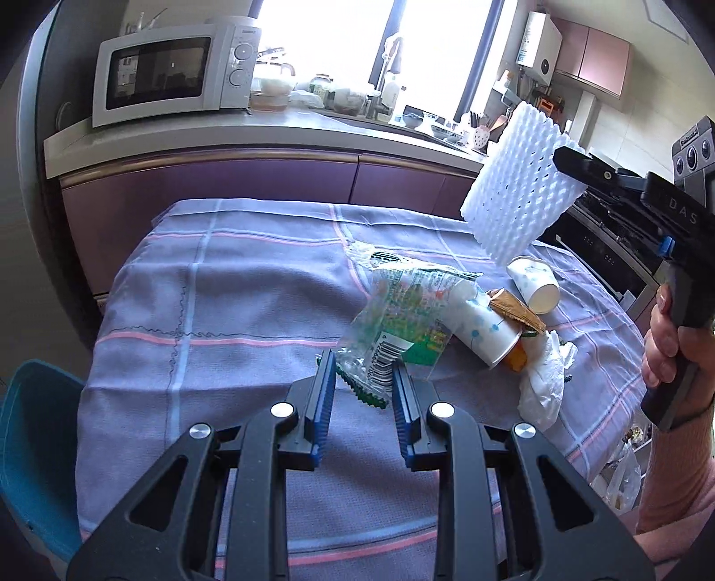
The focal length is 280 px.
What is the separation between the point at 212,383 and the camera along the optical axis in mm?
155

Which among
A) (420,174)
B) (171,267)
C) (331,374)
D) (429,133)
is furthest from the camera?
(429,133)

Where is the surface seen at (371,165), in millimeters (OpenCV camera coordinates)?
(28, -317, 656)

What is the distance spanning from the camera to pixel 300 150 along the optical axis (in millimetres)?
542

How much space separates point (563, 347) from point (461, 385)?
12.6 cm

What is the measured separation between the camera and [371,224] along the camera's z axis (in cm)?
39.2

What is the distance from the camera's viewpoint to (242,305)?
0.704ft

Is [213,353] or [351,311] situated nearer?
[213,353]

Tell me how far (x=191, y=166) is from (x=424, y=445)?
583 mm

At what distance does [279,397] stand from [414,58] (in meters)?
1.652

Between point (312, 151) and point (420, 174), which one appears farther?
point (420, 174)

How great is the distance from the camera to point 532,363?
0.220m

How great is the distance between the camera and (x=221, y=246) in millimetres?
262

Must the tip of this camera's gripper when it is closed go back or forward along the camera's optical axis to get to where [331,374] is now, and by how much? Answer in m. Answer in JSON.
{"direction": "back", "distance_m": 0.027}

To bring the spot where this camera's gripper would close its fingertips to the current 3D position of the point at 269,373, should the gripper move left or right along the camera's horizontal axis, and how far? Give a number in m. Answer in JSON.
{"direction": "left", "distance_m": 0.062}

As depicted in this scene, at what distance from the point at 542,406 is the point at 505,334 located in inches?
2.99

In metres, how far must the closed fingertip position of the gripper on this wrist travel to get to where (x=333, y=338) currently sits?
0.094

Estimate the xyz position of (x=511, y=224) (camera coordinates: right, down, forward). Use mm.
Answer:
(109, -47, 174)

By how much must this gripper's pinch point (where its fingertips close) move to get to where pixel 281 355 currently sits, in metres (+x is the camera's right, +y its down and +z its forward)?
(-0.058, 0.014, 0.062)

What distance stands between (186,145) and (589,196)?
1947 millimetres

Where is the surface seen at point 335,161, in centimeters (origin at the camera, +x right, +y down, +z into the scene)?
(-5.9, -30.1, 60.1)

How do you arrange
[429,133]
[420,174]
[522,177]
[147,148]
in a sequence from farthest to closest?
[429,133] > [420,174] > [147,148] > [522,177]

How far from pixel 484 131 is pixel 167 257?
176.0 centimetres

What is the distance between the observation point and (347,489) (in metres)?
0.132

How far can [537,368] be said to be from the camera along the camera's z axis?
0.686ft

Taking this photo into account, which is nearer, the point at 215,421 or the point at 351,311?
the point at 215,421

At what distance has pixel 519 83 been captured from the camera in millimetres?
1230
